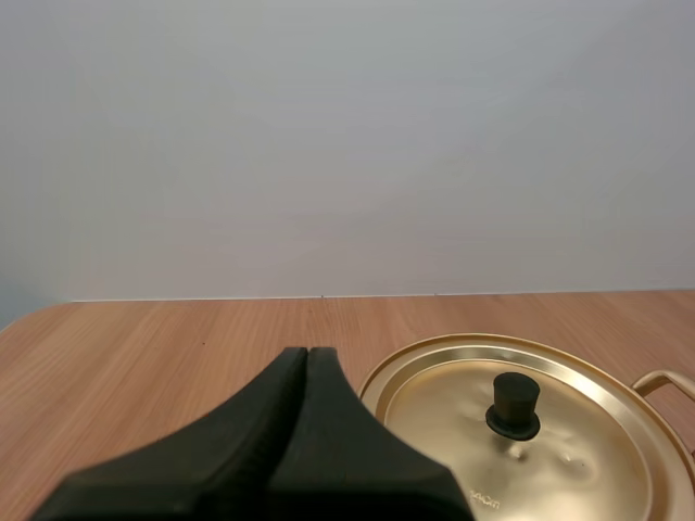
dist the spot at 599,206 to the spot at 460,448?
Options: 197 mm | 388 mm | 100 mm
388 mm
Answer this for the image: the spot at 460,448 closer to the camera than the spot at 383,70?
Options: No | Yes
Yes
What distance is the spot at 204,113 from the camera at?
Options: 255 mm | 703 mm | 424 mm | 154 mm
424 mm
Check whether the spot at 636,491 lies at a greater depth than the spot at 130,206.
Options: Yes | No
No
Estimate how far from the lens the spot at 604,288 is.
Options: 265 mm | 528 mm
528 mm
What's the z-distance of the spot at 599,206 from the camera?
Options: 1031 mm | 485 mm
485 mm
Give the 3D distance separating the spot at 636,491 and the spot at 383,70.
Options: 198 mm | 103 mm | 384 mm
384 mm
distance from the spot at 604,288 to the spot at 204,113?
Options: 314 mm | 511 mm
511 mm
